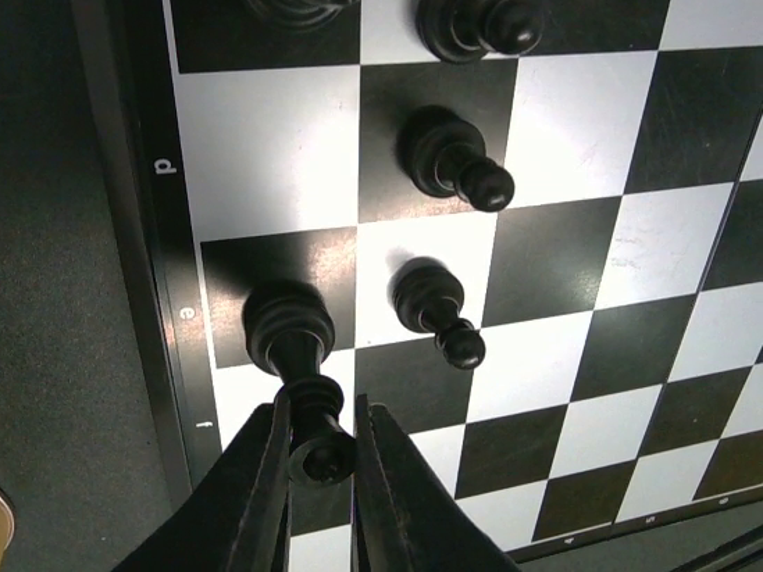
the black pawn located at column 467, row 20 left-right relation to gripper	Right
fingertips to the black pawn located at column 467, row 20 along approach axis	2.2 cm
fingertip approach offset of the board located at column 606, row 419	5.0 cm
the board left/right of gripper	Right
